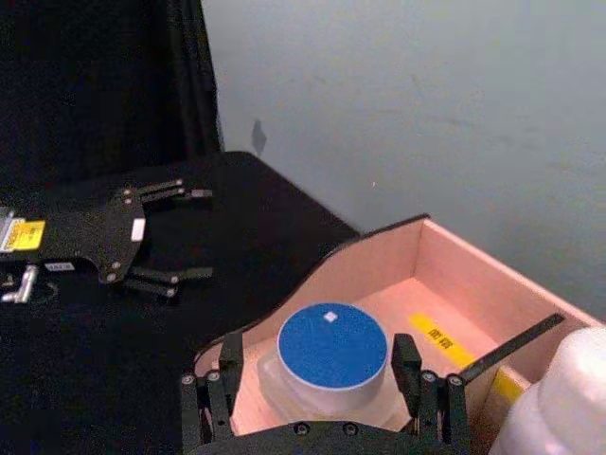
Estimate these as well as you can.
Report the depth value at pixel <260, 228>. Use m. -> 0.530
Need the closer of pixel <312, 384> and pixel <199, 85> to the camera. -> pixel <312, 384>
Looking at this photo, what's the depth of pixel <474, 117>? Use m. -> 0.317
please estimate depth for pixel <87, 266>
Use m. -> 0.272
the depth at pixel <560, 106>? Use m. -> 0.258
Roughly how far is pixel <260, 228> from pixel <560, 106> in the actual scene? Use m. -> 0.372
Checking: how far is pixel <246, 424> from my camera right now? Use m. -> 0.204
